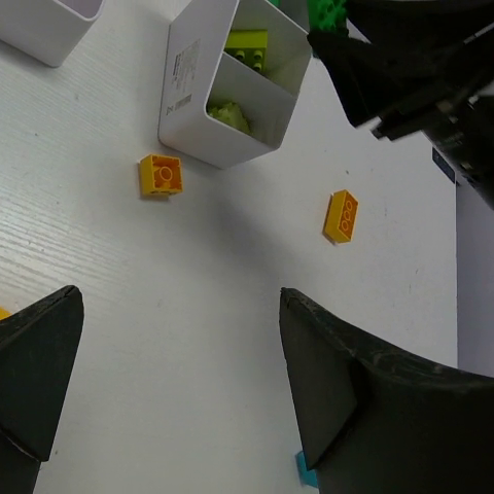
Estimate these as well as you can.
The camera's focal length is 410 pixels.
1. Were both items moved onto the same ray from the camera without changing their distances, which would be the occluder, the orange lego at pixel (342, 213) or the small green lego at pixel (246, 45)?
the small green lego
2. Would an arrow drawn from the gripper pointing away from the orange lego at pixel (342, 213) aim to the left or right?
left
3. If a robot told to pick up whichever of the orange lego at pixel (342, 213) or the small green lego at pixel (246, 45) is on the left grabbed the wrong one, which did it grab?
the orange lego
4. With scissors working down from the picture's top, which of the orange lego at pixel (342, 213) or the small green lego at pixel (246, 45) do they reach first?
the small green lego
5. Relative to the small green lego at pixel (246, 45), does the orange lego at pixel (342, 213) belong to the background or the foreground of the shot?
the background
